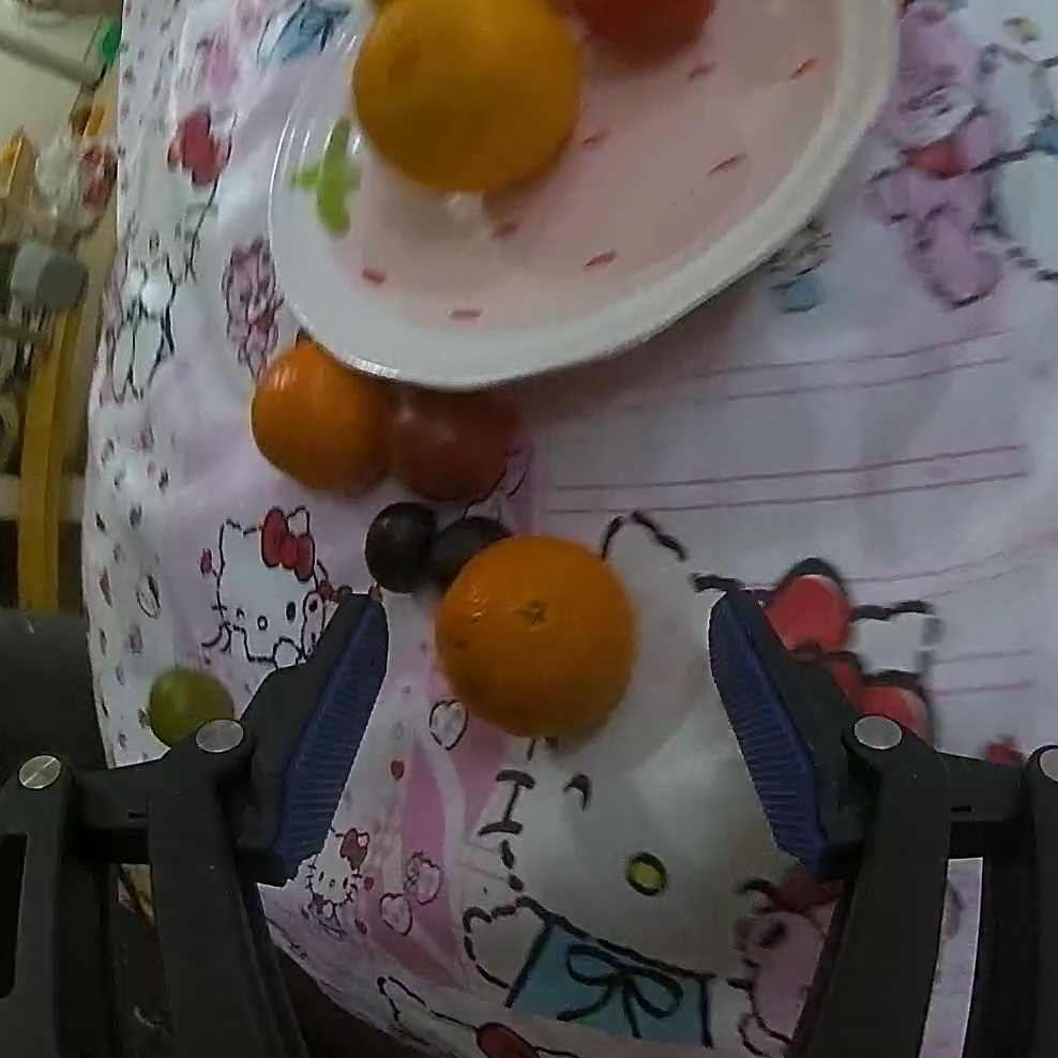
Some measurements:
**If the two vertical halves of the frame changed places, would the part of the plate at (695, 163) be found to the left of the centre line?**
yes

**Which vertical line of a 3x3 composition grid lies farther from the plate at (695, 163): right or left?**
left

